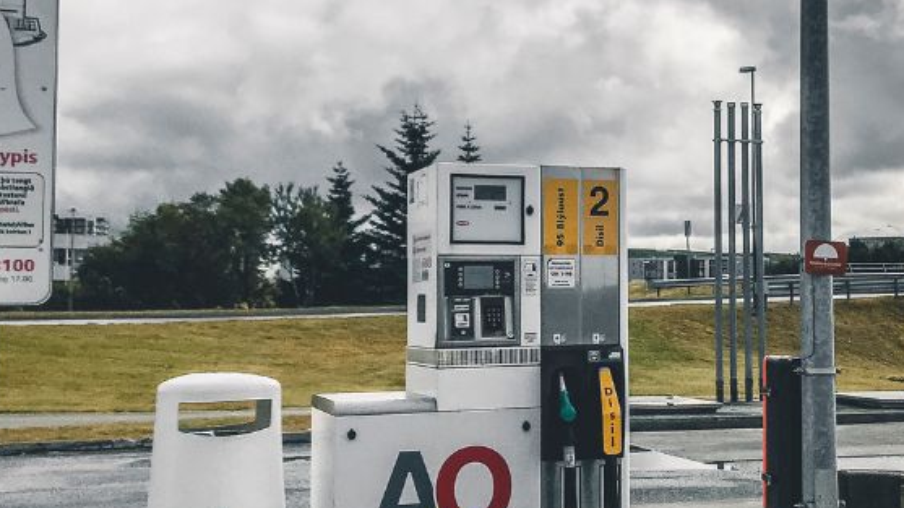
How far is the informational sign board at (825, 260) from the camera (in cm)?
787.9
